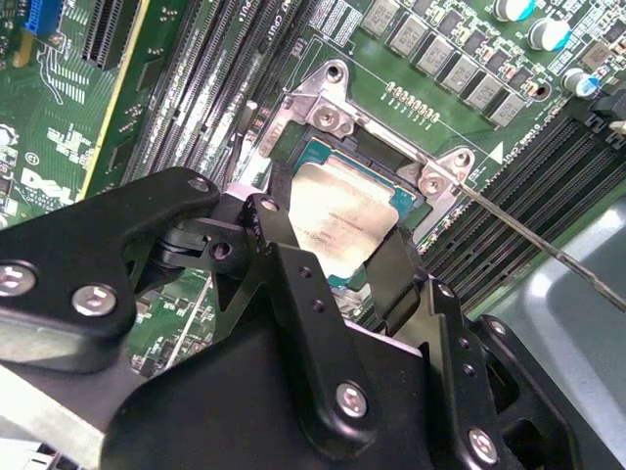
- Range to the spot at x=404, y=64 in cm?
- 12.6 centimetres
- Say which is nearer to the lens: the spot at x=617, y=135 or the spot at x=300, y=266.
- the spot at x=300, y=266
- Estimate the camera's range to the spot at x=203, y=156. (Unit: cm)
- 14.5 centimetres
- Please report the distance between the lens and the spot at x=505, y=331. (Unit: cm)
- 11.0 centimetres
- Based on this photo, what's the distance between the spot at x=300, y=266 and the spot at x=404, y=64 in cm?
- 8.2 centimetres
- The spot at x=203, y=156 and the spot at x=179, y=37: distance in cm?
- 4.0 centimetres
- Need depth of the spot at x=323, y=164 from the camera. (Unit: cm)
- 13.9 centimetres
